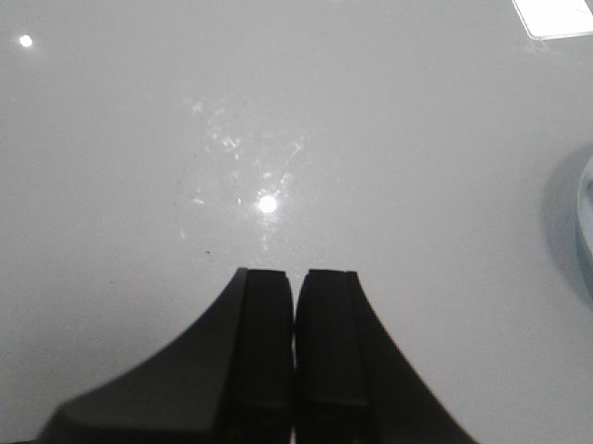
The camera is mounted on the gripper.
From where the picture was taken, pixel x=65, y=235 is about 36.0 cm away.
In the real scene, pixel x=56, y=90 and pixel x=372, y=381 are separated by 46.3 cm, point to point.
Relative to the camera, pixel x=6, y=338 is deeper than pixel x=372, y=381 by 24.5 cm.
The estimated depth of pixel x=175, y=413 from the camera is 6.3 cm.
